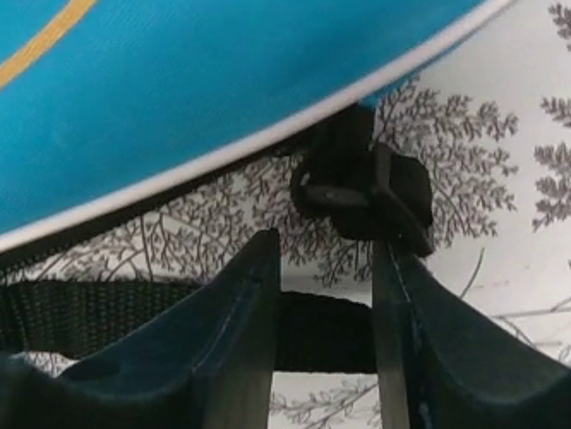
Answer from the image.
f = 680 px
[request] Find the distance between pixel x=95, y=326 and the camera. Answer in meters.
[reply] 0.172 meters
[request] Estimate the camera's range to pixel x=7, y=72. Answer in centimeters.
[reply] 11.0 centimeters
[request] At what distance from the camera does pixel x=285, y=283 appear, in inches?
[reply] 6.6 inches
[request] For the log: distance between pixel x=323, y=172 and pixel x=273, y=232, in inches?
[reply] 0.7 inches
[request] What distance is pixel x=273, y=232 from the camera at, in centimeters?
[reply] 14.3 centimeters
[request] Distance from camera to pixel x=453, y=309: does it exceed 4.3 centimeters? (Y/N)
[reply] Y
